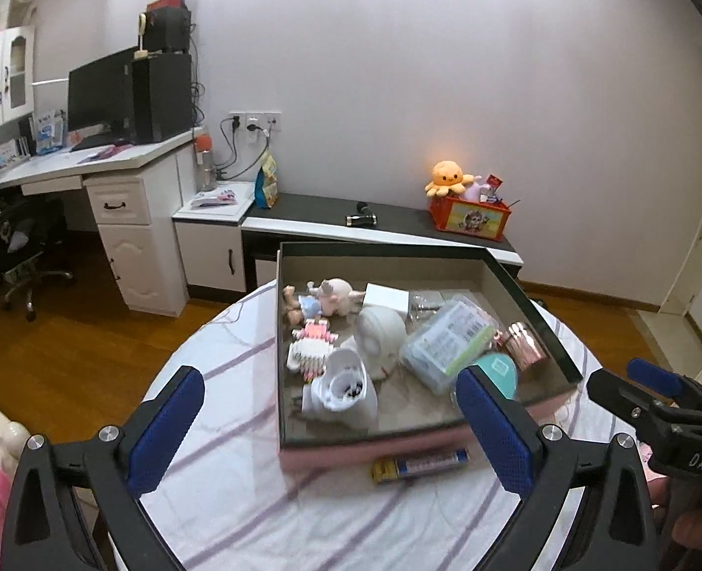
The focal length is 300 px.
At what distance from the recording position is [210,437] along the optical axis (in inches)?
8.08

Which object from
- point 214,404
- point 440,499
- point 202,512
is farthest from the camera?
point 214,404

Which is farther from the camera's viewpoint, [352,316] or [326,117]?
[326,117]

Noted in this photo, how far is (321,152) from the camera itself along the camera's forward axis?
127.8cm

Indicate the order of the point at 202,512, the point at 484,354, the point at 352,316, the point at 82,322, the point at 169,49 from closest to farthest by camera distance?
the point at 202,512
the point at 484,354
the point at 352,316
the point at 169,49
the point at 82,322

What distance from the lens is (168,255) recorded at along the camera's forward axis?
42.21 inches

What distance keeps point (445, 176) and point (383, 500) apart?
1213mm

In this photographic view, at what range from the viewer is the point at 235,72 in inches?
40.61

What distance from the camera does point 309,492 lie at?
18.8 cm

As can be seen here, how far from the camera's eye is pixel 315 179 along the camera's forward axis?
135.5cm

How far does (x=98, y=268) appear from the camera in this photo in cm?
134.4

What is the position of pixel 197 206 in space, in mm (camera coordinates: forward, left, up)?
(1113, 631, 326)

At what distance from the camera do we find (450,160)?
4.208ft

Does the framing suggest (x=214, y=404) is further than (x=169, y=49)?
No

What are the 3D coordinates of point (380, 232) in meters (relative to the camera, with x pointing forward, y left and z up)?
(1.165, -0.117, 0.203)

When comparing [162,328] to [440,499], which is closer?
[440,499]

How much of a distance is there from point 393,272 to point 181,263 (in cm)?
113.4

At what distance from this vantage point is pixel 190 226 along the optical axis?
107.8 centimetres

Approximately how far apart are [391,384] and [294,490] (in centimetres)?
13.1

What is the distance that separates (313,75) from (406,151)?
53.3 centimetres

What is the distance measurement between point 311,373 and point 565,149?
1.674 meters

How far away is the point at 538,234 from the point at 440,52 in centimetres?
109.5

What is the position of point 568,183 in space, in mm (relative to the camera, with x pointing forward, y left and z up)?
(1290, -1204, 544)
